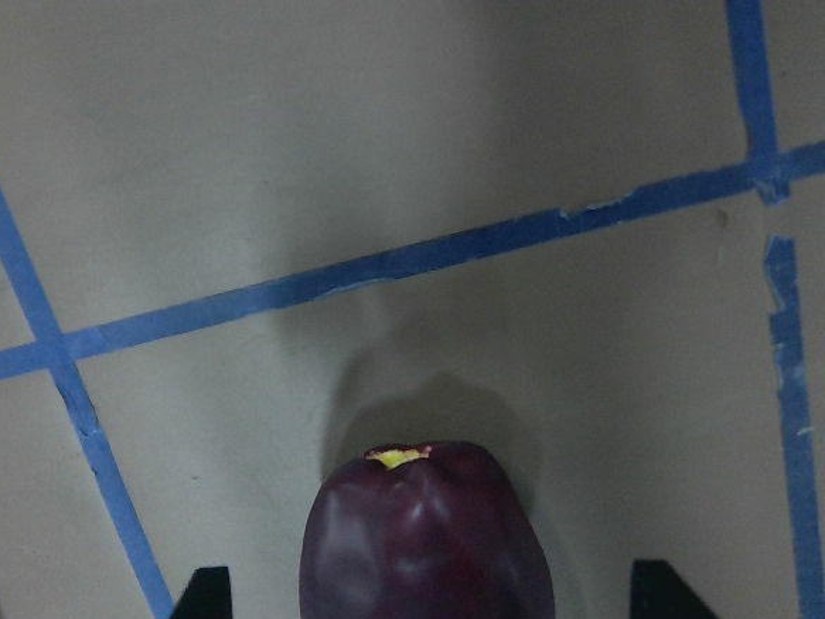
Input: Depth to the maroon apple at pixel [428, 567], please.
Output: 16.4 cm
